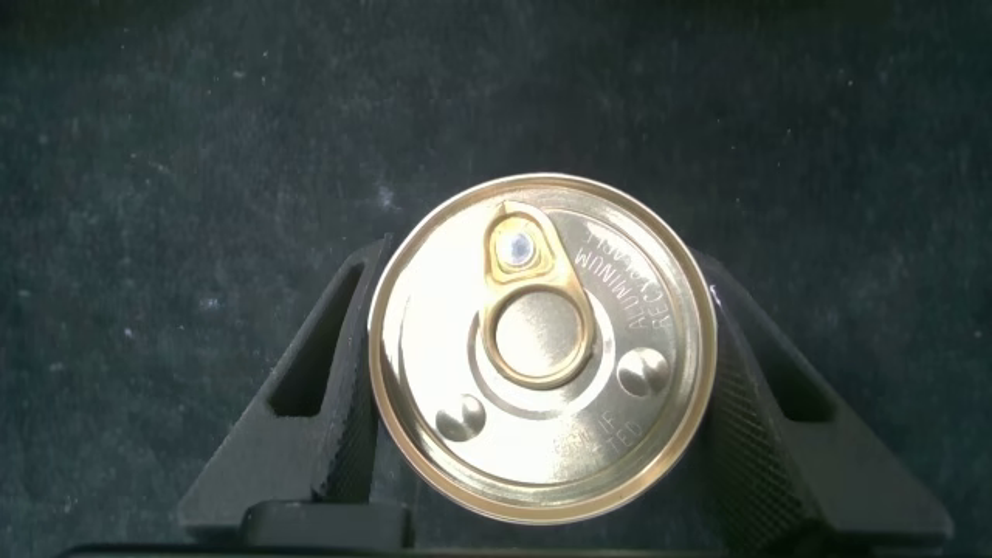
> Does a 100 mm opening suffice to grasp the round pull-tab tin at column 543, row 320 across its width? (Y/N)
Y
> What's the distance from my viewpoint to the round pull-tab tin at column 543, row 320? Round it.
9 cm
